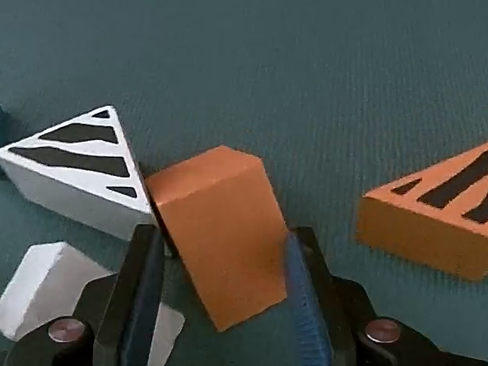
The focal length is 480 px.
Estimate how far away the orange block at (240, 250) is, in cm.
13.2
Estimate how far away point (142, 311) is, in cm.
9.0
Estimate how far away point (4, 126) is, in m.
0.178
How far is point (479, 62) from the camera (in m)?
0.176
